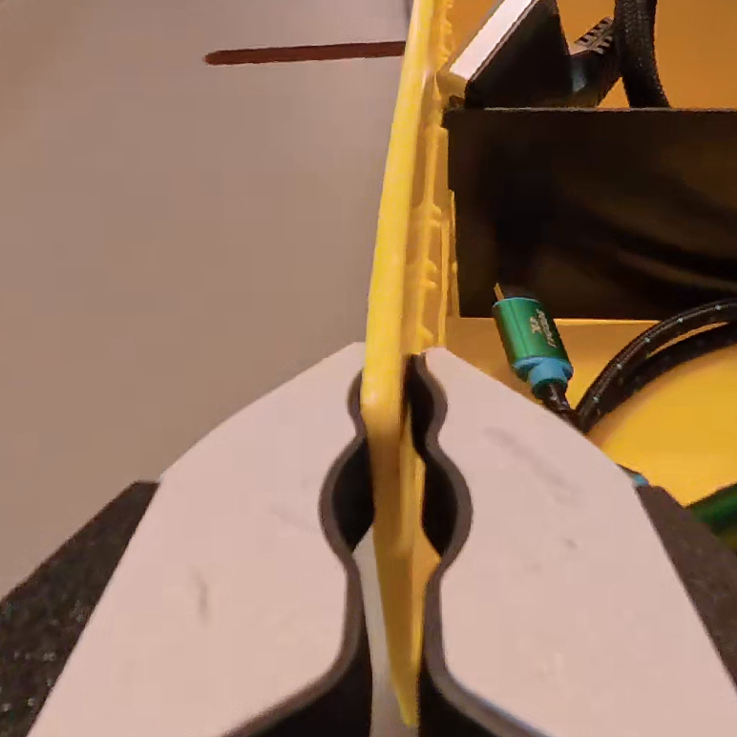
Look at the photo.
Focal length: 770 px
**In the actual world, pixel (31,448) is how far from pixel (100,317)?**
approx. 6.4 cm

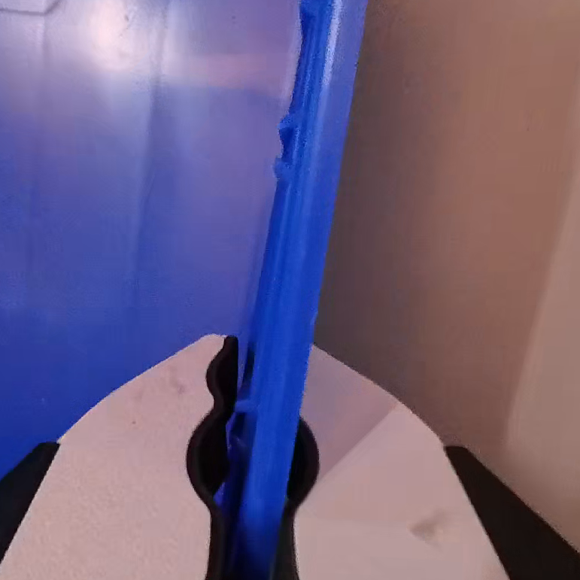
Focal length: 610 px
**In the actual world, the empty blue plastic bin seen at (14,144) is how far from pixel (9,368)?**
approx. 6.9 cm

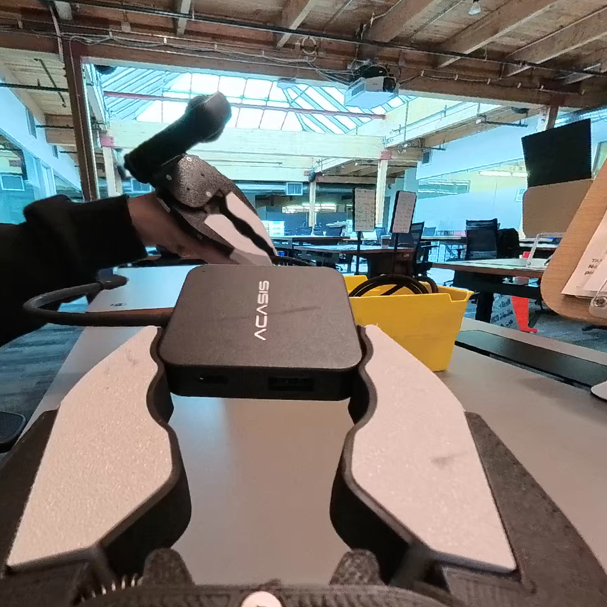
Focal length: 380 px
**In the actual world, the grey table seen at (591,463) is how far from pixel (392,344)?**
approx. 29.0 cm

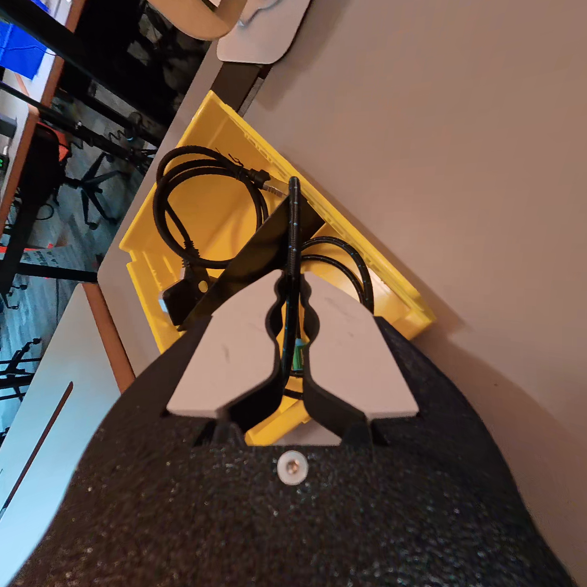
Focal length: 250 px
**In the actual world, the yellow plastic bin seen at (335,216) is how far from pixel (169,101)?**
approx. 207.8 cm

